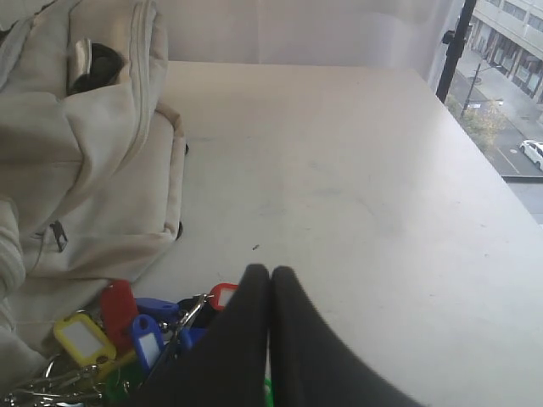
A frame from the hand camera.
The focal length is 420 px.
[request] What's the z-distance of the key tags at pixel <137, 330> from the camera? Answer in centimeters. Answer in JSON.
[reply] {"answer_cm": 24.8}
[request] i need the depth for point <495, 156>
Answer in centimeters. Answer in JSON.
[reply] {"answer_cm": 164.9}
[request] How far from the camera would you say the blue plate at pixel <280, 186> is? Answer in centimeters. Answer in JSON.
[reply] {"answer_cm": null}
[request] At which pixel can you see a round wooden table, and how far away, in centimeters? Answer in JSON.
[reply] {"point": null, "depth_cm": null}
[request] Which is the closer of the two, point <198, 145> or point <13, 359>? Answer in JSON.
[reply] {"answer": "point <13, 359>"}
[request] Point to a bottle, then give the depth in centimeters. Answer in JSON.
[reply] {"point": null, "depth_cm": null}
